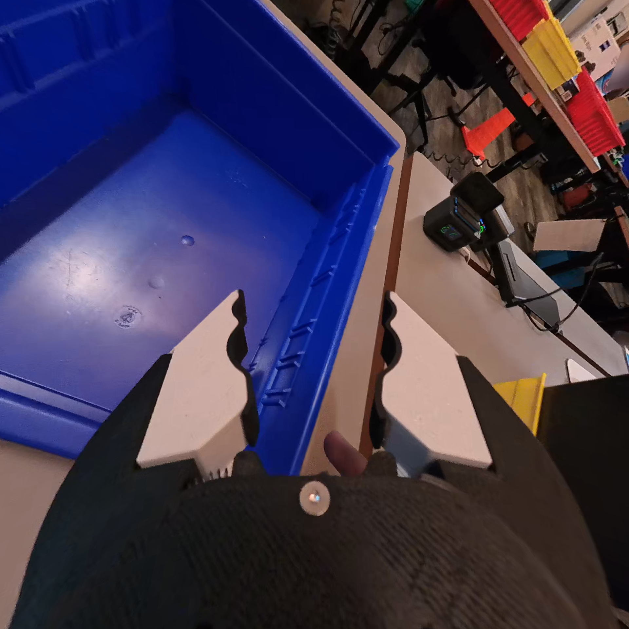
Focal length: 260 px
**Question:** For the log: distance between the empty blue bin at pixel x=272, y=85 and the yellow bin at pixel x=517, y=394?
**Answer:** ~0.376 m.

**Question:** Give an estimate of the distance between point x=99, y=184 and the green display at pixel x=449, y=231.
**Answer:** ~0.427 m.

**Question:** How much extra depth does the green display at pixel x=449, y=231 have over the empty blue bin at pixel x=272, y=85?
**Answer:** ~0.190 m.

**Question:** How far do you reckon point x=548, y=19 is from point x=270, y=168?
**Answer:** ~1.621 m.

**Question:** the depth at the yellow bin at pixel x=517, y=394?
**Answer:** ~0.279 m.

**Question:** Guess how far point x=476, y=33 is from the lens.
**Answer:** ~1.149 m.

